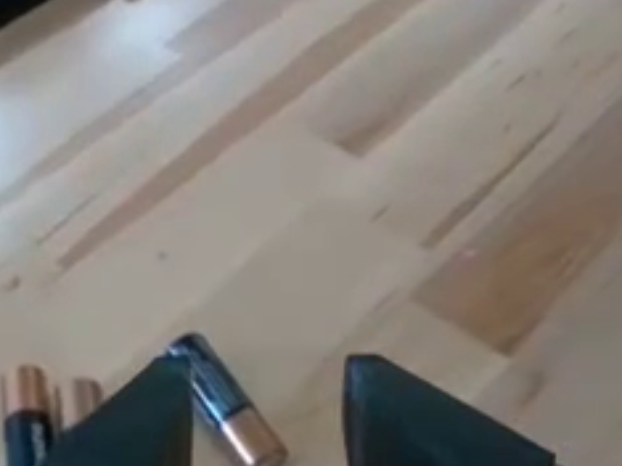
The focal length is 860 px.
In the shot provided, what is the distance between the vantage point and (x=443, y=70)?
374mm

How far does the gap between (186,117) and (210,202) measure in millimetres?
51

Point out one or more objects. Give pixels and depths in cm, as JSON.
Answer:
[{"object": "copper-tipped battery", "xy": [228, 409], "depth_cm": 24.8}]

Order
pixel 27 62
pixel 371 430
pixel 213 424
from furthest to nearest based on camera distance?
pixel 27 62 → pixel 213 424 → pixel 371 430

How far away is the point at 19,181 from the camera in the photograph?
0.323 m

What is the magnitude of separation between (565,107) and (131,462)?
1.039ft

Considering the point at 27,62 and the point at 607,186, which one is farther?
the point at 27,62

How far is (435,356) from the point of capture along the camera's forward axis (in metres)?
0.276

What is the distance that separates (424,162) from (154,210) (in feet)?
0.342

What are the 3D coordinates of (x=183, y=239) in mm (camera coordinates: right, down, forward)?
(-46, 2, 306)

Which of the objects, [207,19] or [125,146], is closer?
[125,146]

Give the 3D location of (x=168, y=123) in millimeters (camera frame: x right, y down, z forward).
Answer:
(-59, -45, 348)

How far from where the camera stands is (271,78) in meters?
0.370

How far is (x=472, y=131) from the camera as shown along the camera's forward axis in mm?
348

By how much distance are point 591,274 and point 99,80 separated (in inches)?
8.37

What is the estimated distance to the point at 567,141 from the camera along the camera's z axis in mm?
345

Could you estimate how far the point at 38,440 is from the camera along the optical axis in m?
0.236

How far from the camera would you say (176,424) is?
0.083 m
